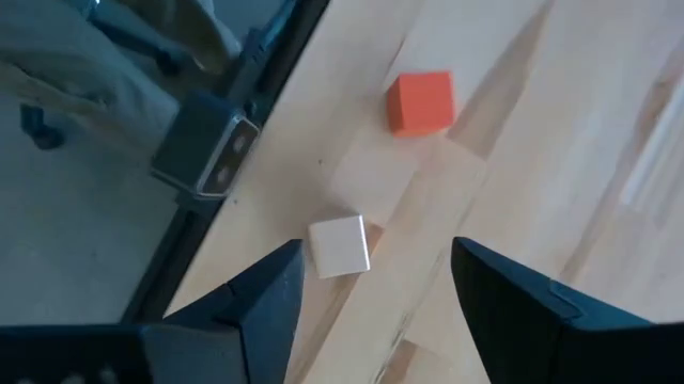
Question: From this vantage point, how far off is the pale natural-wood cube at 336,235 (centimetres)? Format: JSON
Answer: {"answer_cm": 18.7}

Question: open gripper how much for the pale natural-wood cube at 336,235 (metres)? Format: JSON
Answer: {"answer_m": 0.029}

